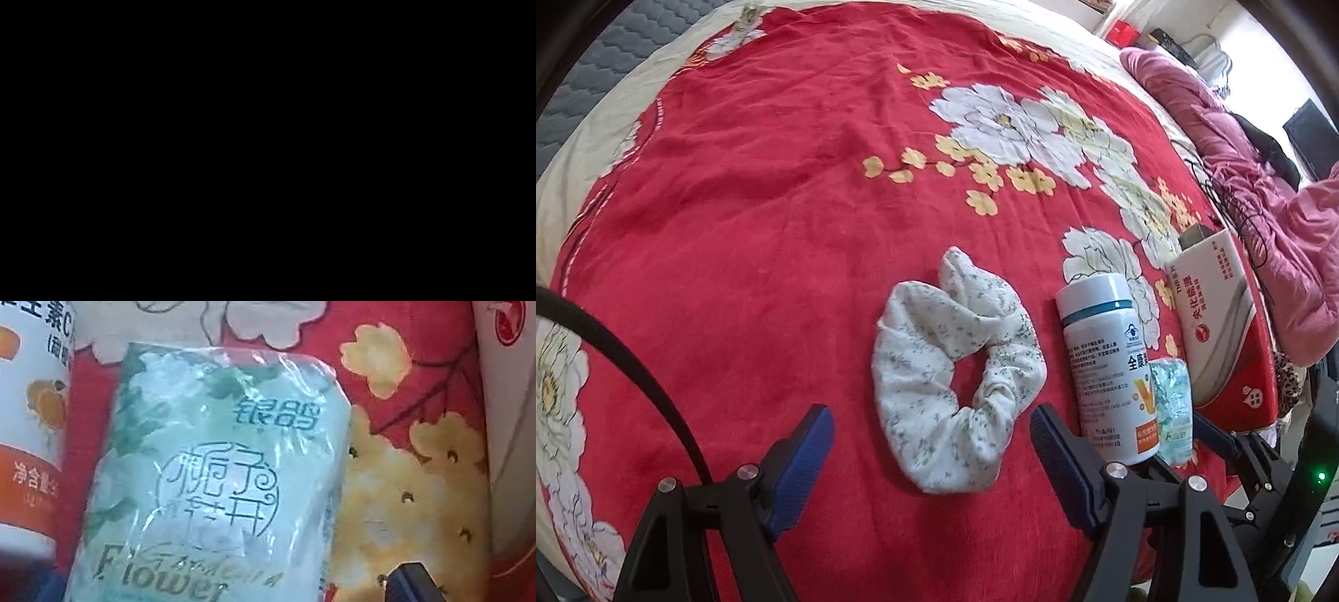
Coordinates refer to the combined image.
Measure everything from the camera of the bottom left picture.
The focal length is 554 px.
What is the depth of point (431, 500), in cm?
13.8
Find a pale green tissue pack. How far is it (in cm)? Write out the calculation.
Pixel: (211, 520)
Edge pixels: (86, 510), (331, 548)
Apparent size = √((331 - 86)² + (548 - 510)²) = 248 px
Real size ≈ 5.1 cm
Depth = focal length · real size / apparent size = 554 · 5.1 / 248 = 11.4 cm
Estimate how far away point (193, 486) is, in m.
0.11
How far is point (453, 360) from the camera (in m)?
0.15
